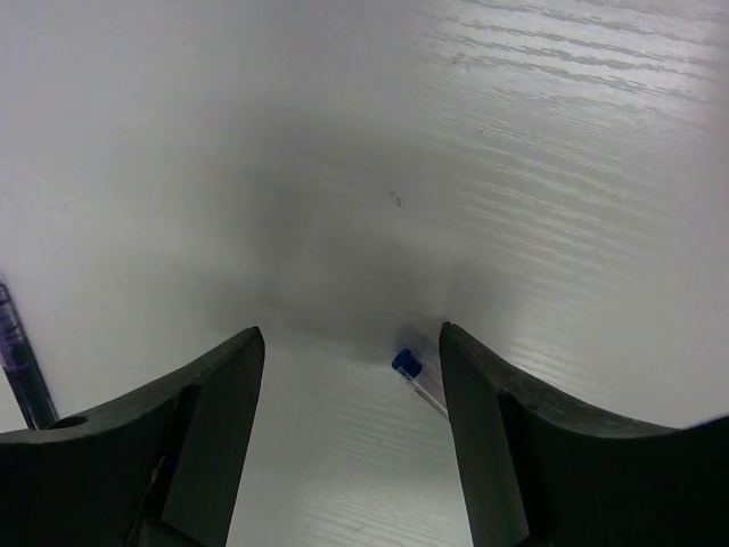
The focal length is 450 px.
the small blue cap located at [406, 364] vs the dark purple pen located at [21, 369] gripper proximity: The small blue cap
